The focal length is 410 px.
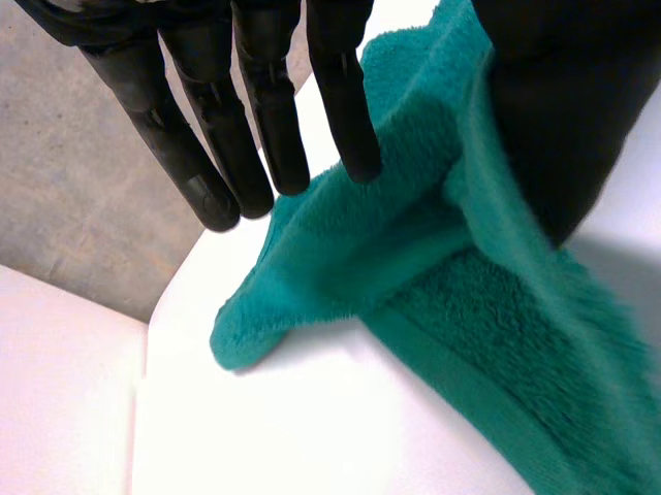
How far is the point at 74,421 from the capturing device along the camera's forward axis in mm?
383

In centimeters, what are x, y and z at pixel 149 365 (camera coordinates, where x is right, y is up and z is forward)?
(-21.7, -13.7, 48.0)

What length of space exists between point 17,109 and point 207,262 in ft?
0.907

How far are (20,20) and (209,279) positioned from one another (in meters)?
0.349

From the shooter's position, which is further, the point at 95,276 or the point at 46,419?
the point at 95,276

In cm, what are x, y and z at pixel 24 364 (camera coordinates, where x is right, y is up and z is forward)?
(-30.8, -11.4, 40.3)

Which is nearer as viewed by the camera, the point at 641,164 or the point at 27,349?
the point at 641,164

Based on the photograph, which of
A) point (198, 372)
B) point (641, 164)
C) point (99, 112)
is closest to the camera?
point (641, 164)

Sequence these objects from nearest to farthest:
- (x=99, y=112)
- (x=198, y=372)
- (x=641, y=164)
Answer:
1. (x=641, y=164)
2. (x=198, y=372)
3. (x=99, y=112)

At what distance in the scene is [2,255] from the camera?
0.505 meters

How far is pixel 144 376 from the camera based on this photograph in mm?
477

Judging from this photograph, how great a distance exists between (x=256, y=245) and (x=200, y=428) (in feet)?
0.567

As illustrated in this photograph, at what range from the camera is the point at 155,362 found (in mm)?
469

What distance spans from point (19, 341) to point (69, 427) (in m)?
0.118

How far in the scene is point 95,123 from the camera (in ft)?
1.634

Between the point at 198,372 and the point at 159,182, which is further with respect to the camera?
the point at 159,182

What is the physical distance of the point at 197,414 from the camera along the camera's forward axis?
333mm

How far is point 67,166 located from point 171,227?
0.478 feet

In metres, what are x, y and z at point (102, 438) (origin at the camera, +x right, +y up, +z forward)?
(-0.218, -0.180, 0.383)

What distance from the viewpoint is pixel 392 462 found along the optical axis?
0.186 meters

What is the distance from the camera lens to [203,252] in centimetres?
53.5

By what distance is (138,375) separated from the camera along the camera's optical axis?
477mm

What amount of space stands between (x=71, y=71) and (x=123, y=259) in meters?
0.242
